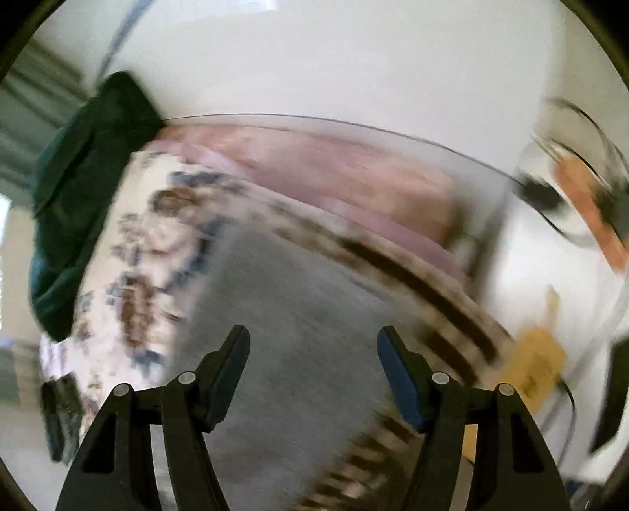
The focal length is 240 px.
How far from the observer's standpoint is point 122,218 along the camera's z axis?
0.490 m

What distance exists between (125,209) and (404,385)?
0.714 meters

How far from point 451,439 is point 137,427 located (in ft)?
0.342

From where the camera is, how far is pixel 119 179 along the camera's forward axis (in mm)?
558

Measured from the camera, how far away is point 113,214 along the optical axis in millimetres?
527

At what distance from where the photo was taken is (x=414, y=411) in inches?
2.69

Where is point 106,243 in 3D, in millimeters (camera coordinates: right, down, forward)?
(-595, -63, 500)

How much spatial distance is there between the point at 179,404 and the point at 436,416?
3.24 inches

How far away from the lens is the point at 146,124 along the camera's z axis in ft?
1.866

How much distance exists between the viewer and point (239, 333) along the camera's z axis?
0.105 m

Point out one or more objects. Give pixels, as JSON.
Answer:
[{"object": "dark green cloth", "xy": [87, 188]}, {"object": "pink folded fabric", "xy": [333, 173]}, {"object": "flowered cloth", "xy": [146, 252]}, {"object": "grey pants", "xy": [291, 314]}]

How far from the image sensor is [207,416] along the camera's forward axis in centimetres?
6.2

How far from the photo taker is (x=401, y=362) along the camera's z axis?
0.286 ft

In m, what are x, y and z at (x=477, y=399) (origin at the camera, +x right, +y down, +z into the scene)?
(0.063, 0.051, 0.066)
